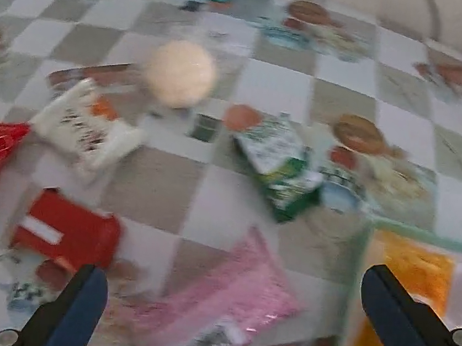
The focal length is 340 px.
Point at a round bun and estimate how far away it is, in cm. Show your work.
Location: (179, 73)
Opposite edges: (156, 98), (205, 49)
Size in the image = sqrt((205 - 156)^2 + (98 - 49)^2) = 69 px
Actual size ≈ 5.5 cm
Depth = focal length * actual size / size in the image = 340 * 5.5 / 69 = 27.1 cm
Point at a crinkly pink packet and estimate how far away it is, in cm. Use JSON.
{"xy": [204, 322], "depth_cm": 17.4}
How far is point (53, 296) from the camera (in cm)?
20.2
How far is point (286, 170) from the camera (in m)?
0.233
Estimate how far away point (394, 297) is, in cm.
8.8
